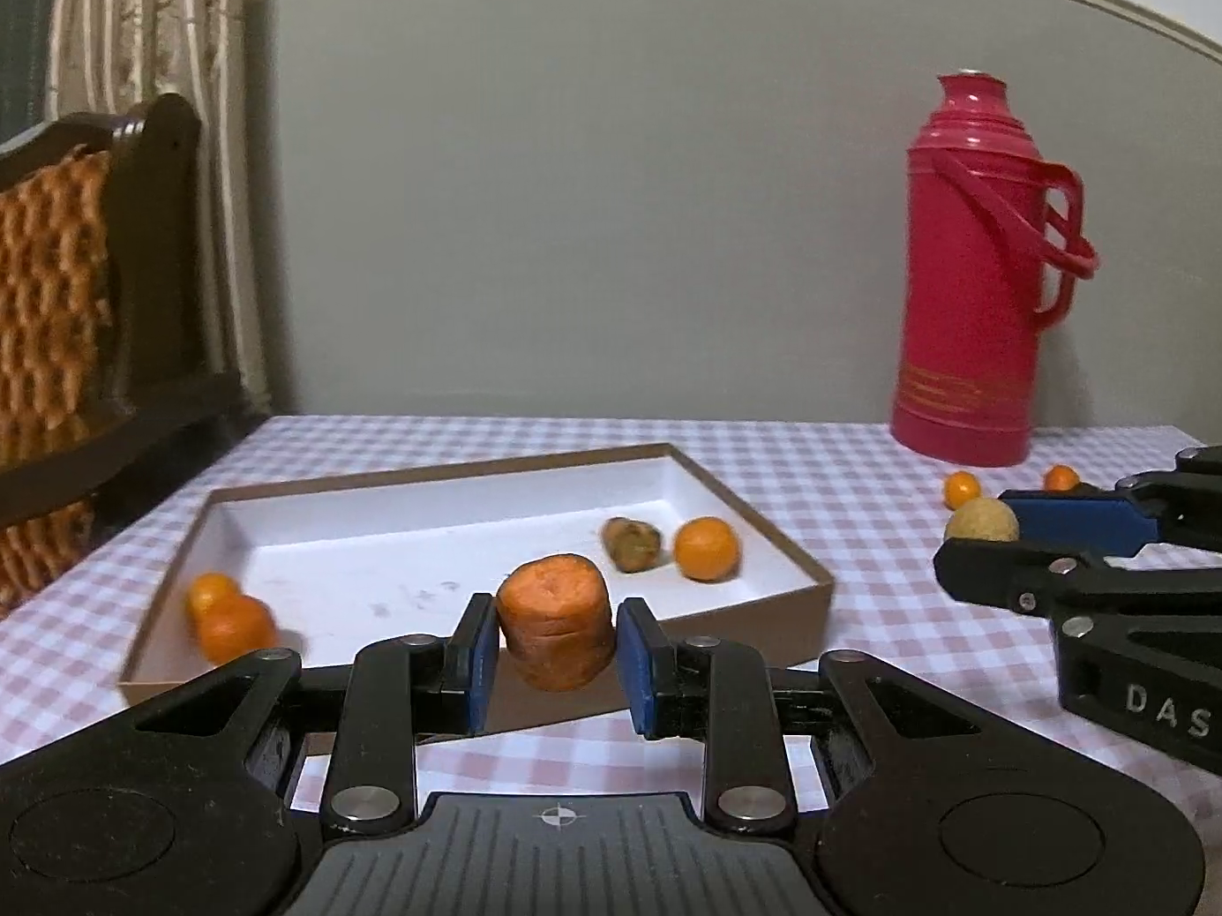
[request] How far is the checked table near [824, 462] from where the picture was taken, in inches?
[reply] I'd estimate 21.7 inches.
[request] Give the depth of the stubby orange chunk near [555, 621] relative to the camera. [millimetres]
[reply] Somewhere near 145 millimetres.
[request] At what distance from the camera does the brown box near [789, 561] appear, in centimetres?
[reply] It's about 33.0 centimetres away.
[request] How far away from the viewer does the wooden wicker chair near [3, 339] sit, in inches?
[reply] Roughly 22.1 inches.
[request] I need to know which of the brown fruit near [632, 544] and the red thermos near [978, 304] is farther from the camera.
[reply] That would be the red thermos.
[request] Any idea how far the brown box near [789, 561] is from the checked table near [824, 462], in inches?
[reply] Somewhere around 10.0 inches.
